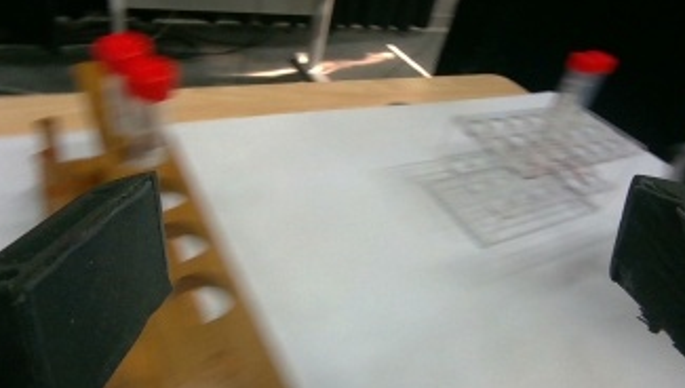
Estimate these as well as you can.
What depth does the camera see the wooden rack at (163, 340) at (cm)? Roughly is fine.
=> About 15 centimetres.
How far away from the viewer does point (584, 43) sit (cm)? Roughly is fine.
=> That's 120 centimetres.
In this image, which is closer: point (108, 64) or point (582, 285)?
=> That's point (108, 64).
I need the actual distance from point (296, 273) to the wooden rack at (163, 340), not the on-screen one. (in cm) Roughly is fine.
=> Roughly 15 centimetres in a straight line.
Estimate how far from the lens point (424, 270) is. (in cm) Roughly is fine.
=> 32 centimetres, roughly.
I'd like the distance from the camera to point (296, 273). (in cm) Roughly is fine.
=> Its depth is about 30 centimetres.
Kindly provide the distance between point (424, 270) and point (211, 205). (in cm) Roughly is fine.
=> 16 centimetres or so.
